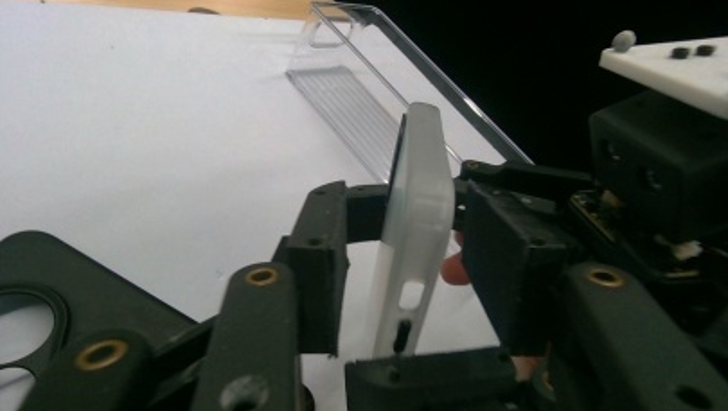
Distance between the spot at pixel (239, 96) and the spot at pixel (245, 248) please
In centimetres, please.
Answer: ~14.9 cm
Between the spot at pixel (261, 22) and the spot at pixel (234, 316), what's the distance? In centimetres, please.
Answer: ~42.3 cm
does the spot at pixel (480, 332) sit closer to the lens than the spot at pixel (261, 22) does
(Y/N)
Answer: Y
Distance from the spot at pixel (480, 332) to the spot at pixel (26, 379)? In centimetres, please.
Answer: ~26.7 cm
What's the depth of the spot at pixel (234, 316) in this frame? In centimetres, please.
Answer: ~6.2 cm
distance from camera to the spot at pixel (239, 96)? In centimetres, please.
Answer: ~32.8 cm
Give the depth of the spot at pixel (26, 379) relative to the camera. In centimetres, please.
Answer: ~15.1 cm
